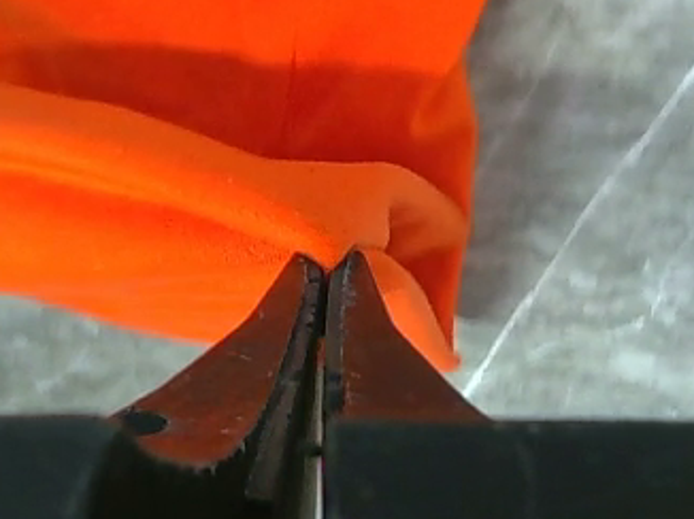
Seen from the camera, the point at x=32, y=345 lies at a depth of 40.4 centimeters.
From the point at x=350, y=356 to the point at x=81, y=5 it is 24.1 centimeters.
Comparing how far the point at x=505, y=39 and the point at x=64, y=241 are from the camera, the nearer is the point at x=64, y=241.
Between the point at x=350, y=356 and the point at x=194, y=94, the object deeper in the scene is the point at x=194, y=94.
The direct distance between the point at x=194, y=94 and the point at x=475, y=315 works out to 13.5 centimeters.
